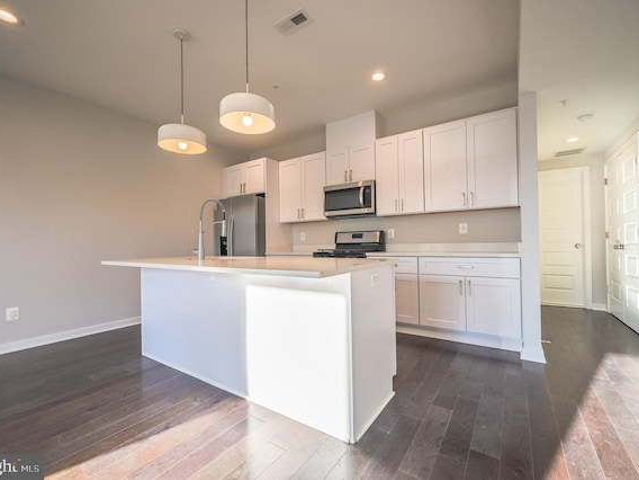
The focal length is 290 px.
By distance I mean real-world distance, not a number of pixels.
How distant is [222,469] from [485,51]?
351 cm

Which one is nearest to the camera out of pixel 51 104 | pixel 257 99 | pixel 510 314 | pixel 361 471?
pixel 361 471

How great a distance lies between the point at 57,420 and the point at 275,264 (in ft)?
5.10

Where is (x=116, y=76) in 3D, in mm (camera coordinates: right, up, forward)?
(-2017, 1632, 2938)

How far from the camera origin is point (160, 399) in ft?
6.34

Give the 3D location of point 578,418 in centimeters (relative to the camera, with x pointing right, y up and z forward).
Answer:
(146, -100, 159)

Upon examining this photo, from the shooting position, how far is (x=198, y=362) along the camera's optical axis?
87.7 inches

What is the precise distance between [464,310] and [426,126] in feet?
7.29

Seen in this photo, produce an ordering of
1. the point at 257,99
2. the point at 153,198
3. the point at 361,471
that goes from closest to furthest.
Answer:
the point at 361,471
the point at 257,99
the point at 153,198

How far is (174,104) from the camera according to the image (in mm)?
3503

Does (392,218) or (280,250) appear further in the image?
(280,250)

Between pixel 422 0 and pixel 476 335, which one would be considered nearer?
pixel 422 0

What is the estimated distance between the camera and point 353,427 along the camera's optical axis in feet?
4.74

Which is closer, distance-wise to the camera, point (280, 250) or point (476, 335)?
point (476, 335)

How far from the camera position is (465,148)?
120 inches

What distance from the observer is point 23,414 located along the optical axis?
180 centimetres

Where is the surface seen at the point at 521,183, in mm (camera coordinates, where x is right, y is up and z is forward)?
(1783, 501, 2507)

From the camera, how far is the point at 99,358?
2.65 metres

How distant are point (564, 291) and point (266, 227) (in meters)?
4.54

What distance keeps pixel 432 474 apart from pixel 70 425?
1.95m

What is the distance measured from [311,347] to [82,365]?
7.27 feet

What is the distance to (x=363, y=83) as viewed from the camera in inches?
121

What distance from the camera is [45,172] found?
3.14 metres
